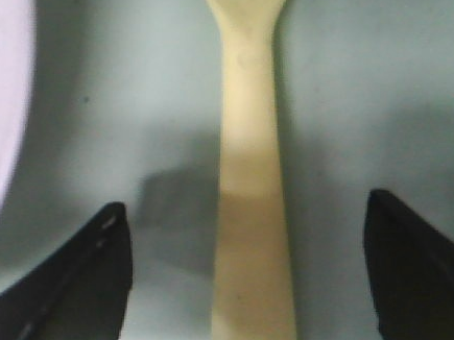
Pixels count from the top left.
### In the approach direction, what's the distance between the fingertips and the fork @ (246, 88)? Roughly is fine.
2 cm in the pointing direction.

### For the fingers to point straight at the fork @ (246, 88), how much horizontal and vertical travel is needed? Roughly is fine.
0 cm left and 3 cm up to line up with the fork @ (246, 88).

